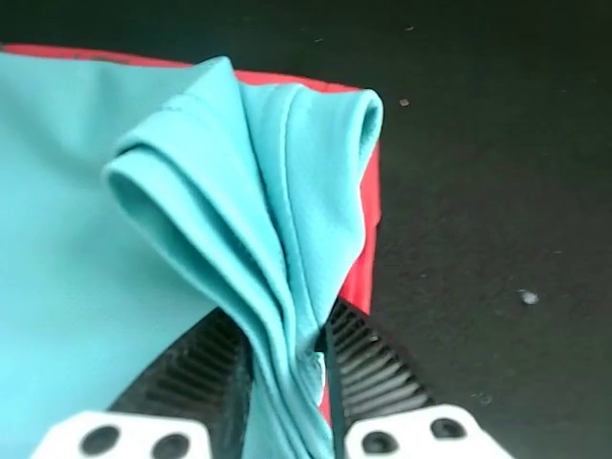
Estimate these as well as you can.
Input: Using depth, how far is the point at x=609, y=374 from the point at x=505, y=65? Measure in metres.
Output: Around 0.178 metres
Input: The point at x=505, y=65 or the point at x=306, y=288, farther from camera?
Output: The point at x=505, y=65
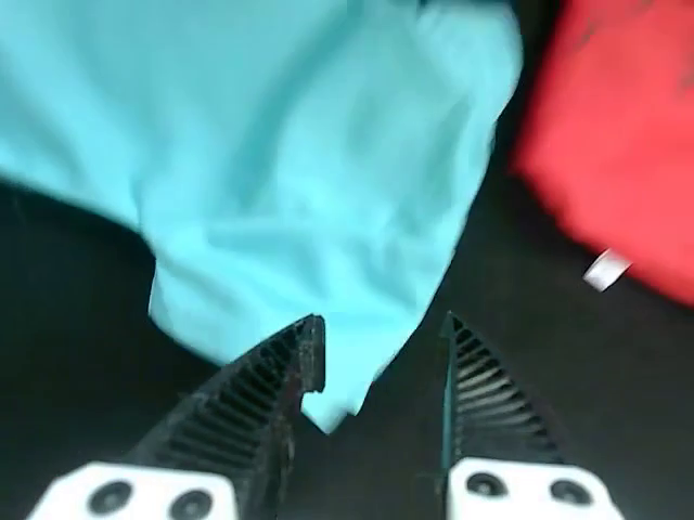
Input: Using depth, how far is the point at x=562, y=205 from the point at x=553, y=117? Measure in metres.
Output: Around 0.042 metres
